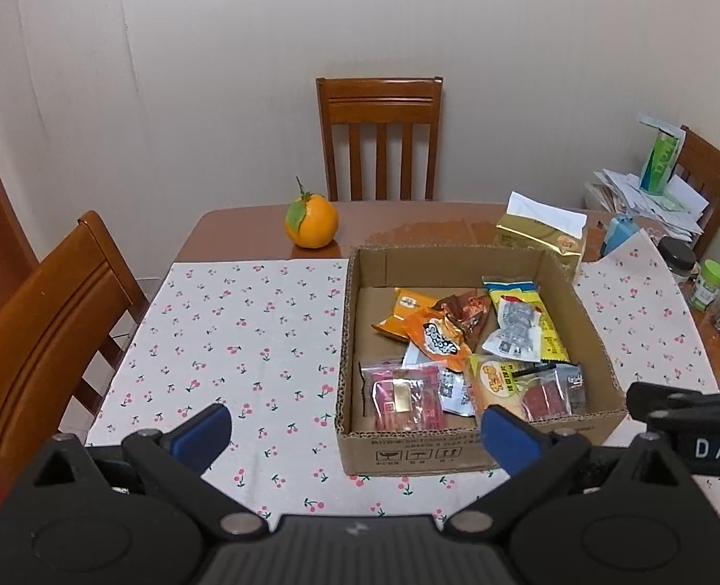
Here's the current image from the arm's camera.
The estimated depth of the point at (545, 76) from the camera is 42.0 inches.
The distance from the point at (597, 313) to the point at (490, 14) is 40.6 inches.
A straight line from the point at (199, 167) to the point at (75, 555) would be 58.1 inches long.
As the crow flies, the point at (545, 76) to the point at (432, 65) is 15.5 inches.
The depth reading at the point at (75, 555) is 1.5 inches.
